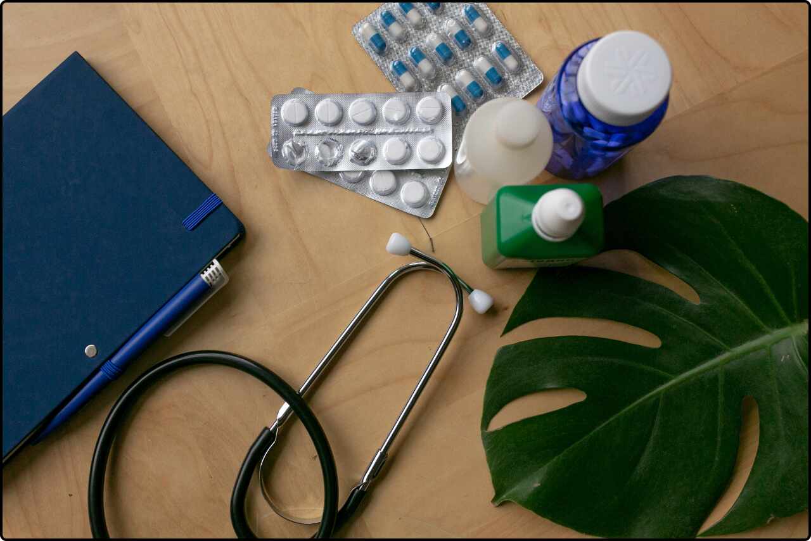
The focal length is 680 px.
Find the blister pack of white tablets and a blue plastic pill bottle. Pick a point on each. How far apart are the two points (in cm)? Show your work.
Blister pack of white tablets: pixel (362, 132), depth ~ 37.4 cm
Blue plastic pill bottle: pixel (604, 101), depth ~ 29.0 cm
Offset across the image ~ 11.0 cm
Depth offset = 37.4 - 29.0 = 8.4 cm
Distance = sqrt(offset across the image**2 + depth offset**2) = sqrt(11.0**2 + 8.4**2) = 13.8 cm
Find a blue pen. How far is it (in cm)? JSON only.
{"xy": [142, 341], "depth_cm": 34.9}
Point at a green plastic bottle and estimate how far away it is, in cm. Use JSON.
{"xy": [542, 225], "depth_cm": 29.8}
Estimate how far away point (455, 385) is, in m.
0.358
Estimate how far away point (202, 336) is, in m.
0.365
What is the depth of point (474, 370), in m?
0.359
